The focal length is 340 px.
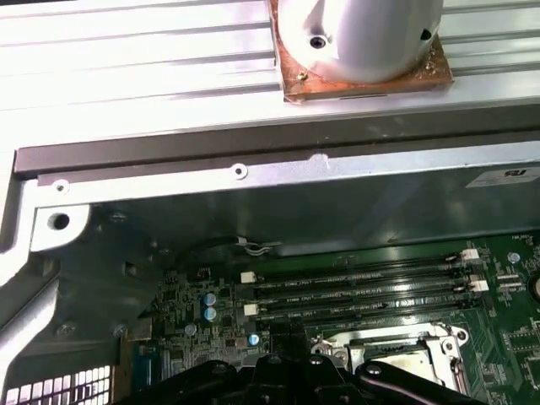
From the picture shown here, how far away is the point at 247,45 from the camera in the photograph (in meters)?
0.331

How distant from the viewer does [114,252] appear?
13.3 cm

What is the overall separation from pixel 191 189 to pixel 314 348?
0.162 metres

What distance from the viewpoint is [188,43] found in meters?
0.332

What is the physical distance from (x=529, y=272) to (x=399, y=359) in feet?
0.378

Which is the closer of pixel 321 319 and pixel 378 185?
pixel 378 185

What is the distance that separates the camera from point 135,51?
32.9cm

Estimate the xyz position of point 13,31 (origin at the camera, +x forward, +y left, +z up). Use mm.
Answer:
(337, 259, 177)

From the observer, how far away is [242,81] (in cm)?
31.6

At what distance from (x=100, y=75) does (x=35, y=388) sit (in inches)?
11.21

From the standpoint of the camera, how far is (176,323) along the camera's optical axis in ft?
0.725

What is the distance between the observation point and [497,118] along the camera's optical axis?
9.8 cm

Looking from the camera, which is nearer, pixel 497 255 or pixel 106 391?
pixel 106 391

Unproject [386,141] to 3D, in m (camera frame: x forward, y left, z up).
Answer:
(0.097, -0.034, 0.019)

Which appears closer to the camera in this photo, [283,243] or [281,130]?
[281,130]

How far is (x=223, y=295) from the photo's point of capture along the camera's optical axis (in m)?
0.226

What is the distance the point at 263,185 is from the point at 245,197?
0.139ft

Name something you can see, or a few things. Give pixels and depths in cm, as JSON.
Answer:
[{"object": "cover", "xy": [384, 344], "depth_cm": 21.2}]
